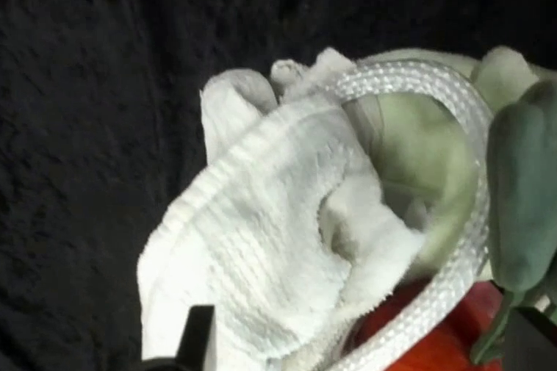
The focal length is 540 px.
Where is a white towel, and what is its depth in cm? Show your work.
Position in the image: (282, 246)
Endpoints: (175, 200), (396, 283)
Apparent size = √((396 - 175)² + (283 - 200)²) = 236 px
Actual size ≈ 10.6 cm
Distance = focal length · actual size / apparent size = 540 · 10.6 / 236 = 24.3 cm
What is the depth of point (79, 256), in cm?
38.2
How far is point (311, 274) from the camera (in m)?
0.23
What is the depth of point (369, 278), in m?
0.23
